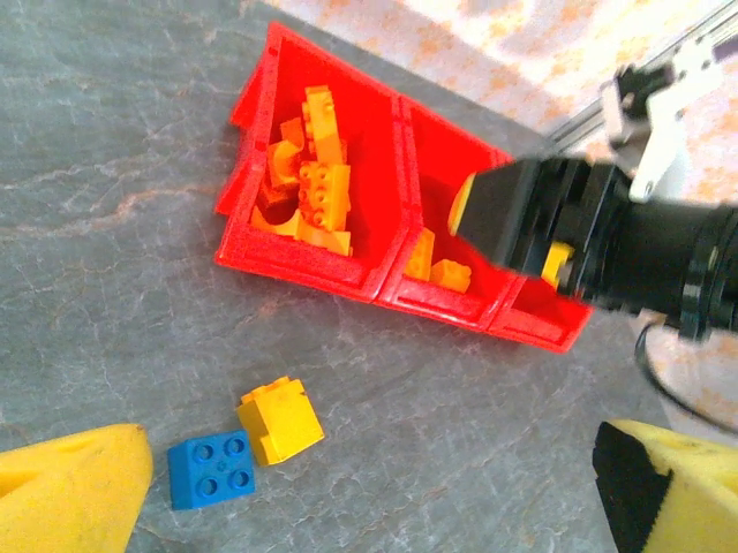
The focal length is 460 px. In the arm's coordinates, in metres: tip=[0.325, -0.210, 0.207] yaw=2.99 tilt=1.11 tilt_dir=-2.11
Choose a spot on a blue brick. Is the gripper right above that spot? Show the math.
Blue brick: pixel (211, 469)
Going straight down, the gripper lands at: (143, 503)
Gap right in the picture ≈ 0.020 m
Gap up in the picture ≈ 0.013 m
Picture right, in the arm's axes = (cos(yaw), sin(yaw)) = (cos(2.99), sin(2.99)) = (-0.989, 0.151)
Picture up, in the arm's axes = (-sin(yaw), cos(yaw)) = (-0.151, -0.989)
Move = gap right × picture right + gap up × picture up = 0.020 × (-0.989, 0.151) + 0.013 × (-0.151, -0.989) = (-0.022, -0.010) m
New position = tip + move = (0.325, -0.210) + (-0.022, -0.010) = (0.303, -0.220) m
Distance to move = √((-0.022)² + (-0.010)²) = 0.024 m
Lined up (within 0.02 m)? 0.024 ≥ 0.02, so no
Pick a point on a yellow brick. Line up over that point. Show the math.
Yellow brick: pixel (280, 419)
Going straight down, the gripper lands at: (143, 503)
Gap right in the picture ≈ 0.058 m
Gap up in the picture ≈ 0.044 m
Picture right, in the arm's axes = (cos(yaw), sin(yaw)) = (cos(2.99), sin(2.99)) = (-0.989, 0.151)
Picture up, in the arm's axes = (-sin(yaw), cos(yaw)) = (-0.151, -0.989)
Move = gap right × picture right + gap up × picture up = 0.058 × (-0.989, 0.151) + 0.044 × (-0.151, -0.989) = (-0.064, -0.035) m
New position = tip + move = (0.325, -0.210) + (-0.064, -0.035) = (0.261, -0.245) m
Distance to move = √((-0.064)² + (-0.035)²) = 0.073 m
Already lined up (within 0.02 m)? 0.073 ≥ 0.02, so no
